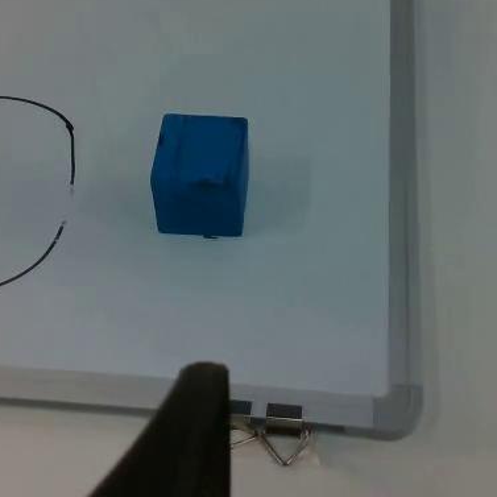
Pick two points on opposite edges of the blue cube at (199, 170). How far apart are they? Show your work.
Physical size ≈ 6.8 cm
Edges: (196, 234), (203, 114)
Apparent size = √((203 − 196)² + (234 − 114)²) = 120 px
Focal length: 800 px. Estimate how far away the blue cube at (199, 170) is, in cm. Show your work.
Distance from the camera = focal length × physical size / apparent size = 800 × 6.8 / 120 = 45.3 cm
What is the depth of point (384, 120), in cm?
51.6
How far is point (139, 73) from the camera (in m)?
0.552
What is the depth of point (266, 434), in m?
0.390
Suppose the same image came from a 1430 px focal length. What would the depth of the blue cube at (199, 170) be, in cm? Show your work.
Distance from the camera = focal length × physical size / apparent size = 1430 × 6.8 / 120 = 81.0 cm
